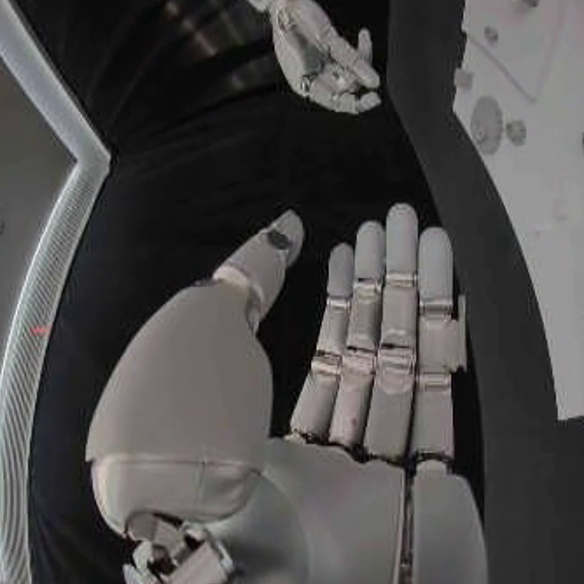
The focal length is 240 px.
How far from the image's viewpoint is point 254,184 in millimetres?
1102

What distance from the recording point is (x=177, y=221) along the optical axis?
107.3 centimetres

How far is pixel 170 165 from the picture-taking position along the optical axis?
1.30 m

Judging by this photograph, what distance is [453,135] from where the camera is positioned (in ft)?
0.86

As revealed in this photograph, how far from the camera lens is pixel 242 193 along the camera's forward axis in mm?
1087

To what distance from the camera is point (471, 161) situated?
9.23 inches

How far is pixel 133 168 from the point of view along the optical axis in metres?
1.37

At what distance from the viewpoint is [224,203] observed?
107.6cm
